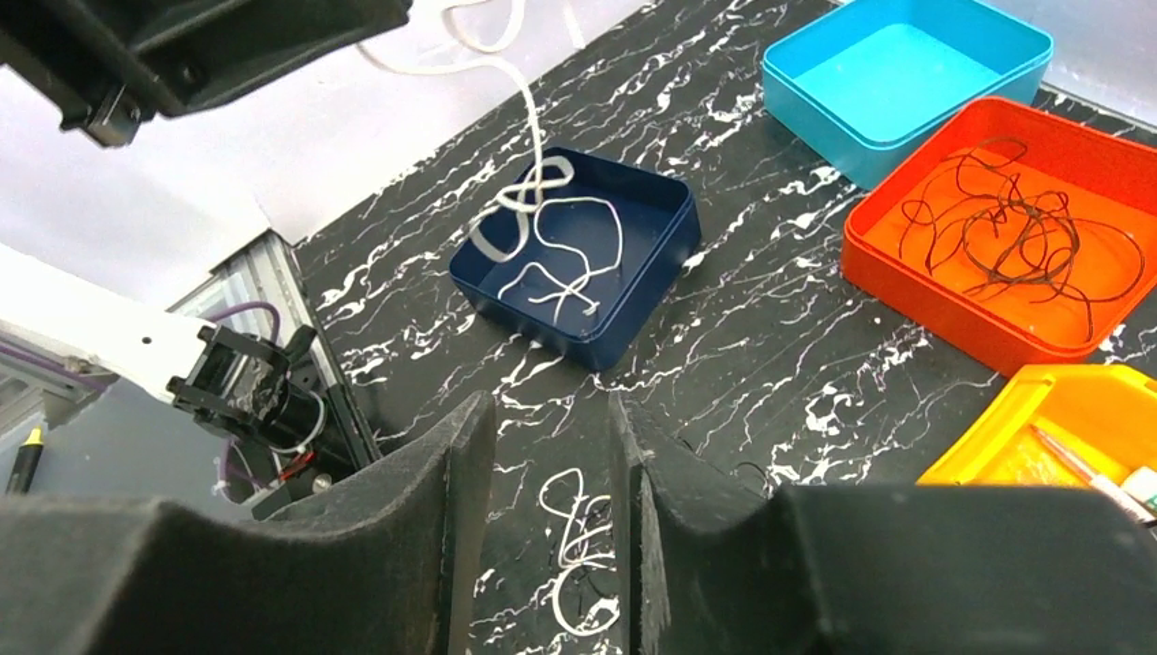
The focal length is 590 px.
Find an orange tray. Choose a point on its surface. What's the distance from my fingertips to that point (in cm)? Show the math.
Where the fingertips would meet: at (548, 403), depth: about 14.9 cm
Orange tray: at (1014, 328), depth: about 39.1 cm
Ahead = object depth - fingertip depth = 39.1 - 14.9 = 24.2 cm
Right of the fingertips: about 29.8 cm
Down from the fingertips: about -2.1 cm
Distance = sqrt(ahead^2 + right^2 + down^2) = sqrt(24.2^2 + 29.8^2 + (-2.1)^2) = 38.4 cm
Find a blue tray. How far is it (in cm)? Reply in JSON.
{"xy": [652, 201], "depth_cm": 59.3}
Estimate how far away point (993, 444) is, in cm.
37.0
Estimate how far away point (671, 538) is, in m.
0.060
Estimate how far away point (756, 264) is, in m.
0.542
